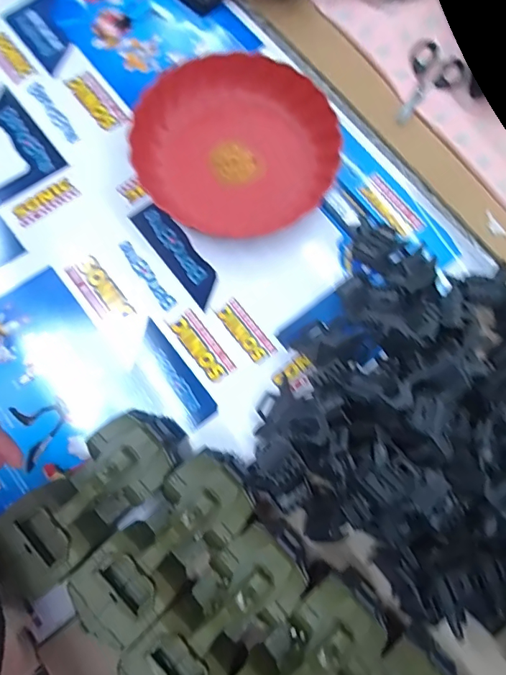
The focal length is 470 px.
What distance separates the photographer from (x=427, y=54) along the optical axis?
0.623 meters

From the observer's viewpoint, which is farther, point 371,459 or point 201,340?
point 201,340

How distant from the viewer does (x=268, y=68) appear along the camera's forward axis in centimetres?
57.8

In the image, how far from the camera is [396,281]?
52.8 cm

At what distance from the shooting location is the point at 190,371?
1.718 ft

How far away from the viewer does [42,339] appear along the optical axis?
0.529 meters

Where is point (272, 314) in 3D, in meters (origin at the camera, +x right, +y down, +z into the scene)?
(0.023, -0.027, 0.544)

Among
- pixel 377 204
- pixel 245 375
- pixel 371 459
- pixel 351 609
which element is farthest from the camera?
pixel 377 204

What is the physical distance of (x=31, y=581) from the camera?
408 mm

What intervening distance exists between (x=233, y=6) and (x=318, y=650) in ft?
2.512

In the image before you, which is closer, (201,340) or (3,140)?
(201,340)

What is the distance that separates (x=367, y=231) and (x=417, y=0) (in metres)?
0.347

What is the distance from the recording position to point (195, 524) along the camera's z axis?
0.414 metres

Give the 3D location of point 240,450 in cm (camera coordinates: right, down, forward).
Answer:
(-1.3, 12.0, 49.6)

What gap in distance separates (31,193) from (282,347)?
13.94 inches

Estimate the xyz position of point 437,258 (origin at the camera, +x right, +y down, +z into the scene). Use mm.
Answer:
(212, -91, 540)

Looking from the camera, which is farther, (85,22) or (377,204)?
(85,22)

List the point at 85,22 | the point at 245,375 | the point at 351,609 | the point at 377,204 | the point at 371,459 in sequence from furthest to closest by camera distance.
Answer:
the point at 85,22 → the point at 377,204 → the point at 245,375 → the point at 371,459 → the point at 351,609

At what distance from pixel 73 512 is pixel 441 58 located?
70.0 centimetres

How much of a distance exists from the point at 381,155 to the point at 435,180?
76 mm

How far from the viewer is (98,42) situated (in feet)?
2.052

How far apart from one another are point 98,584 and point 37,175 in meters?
0.467

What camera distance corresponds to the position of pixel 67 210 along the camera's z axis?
22.32 inches
